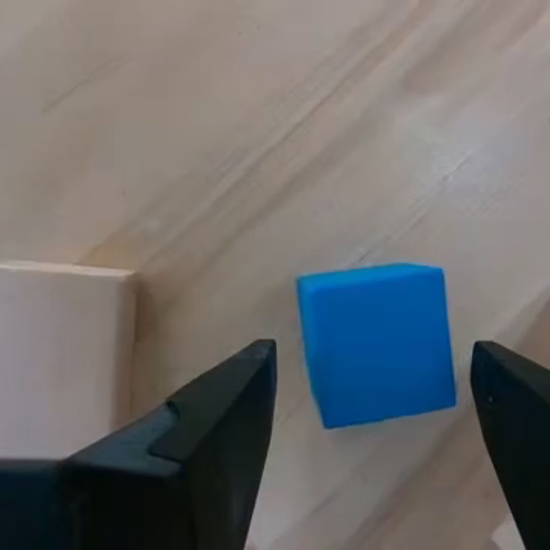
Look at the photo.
<question>need to line up on the blue cube, how much each way
Reply in plain English.</question>
<answer>Move 0.3 centimetres to the left and 1.5 centimetres up to align with the blue cube.</answer>
<question>what depth is the blue cube at
Reply in plain English.</question>
<answer>About 10.2 centimetres.</answer>
